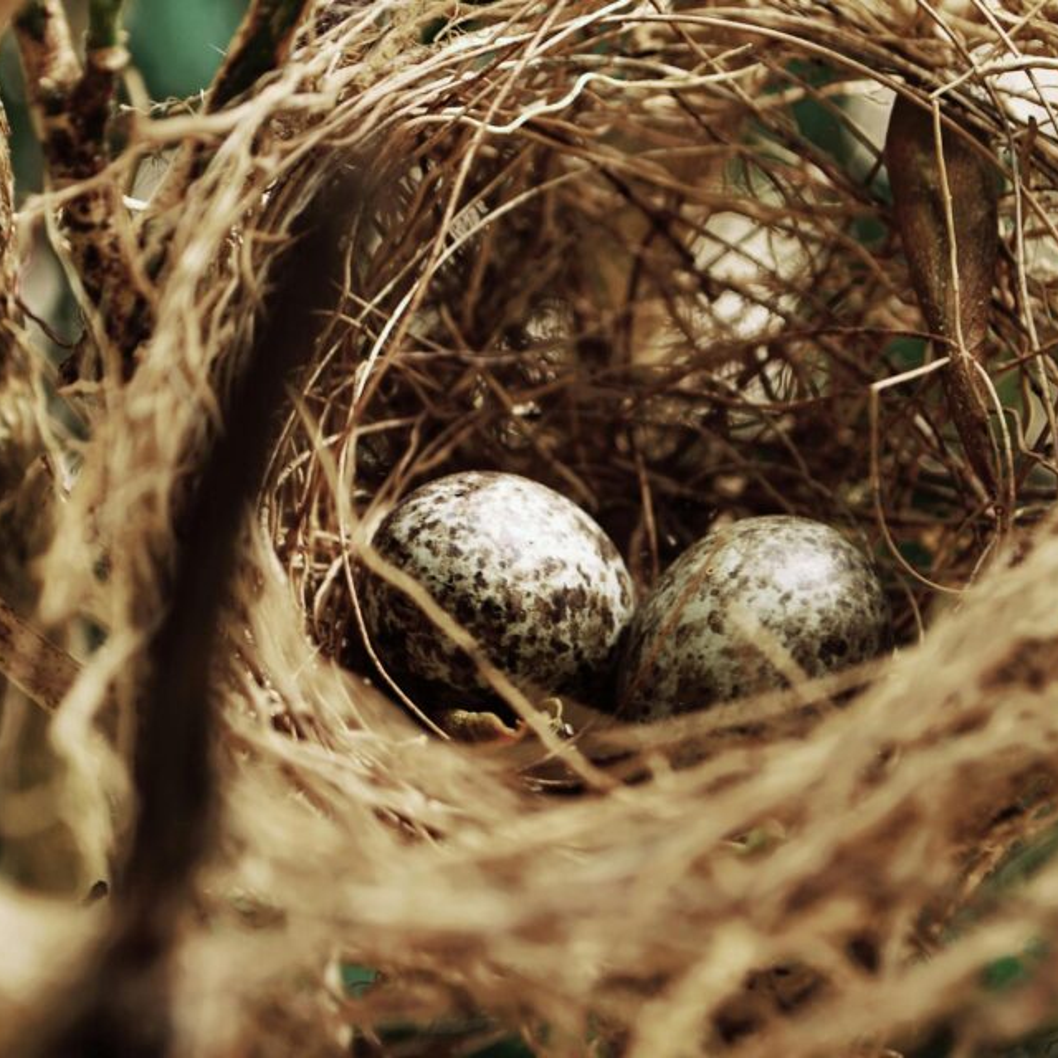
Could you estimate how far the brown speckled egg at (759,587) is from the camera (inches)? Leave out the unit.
5.4
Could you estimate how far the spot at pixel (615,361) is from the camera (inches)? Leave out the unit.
6.3
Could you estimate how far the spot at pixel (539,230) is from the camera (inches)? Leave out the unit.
6.2
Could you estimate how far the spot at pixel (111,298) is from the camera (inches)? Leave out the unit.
4.7
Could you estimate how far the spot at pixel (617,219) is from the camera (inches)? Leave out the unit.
6.4
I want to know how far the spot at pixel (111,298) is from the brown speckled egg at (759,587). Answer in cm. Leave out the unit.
5.4
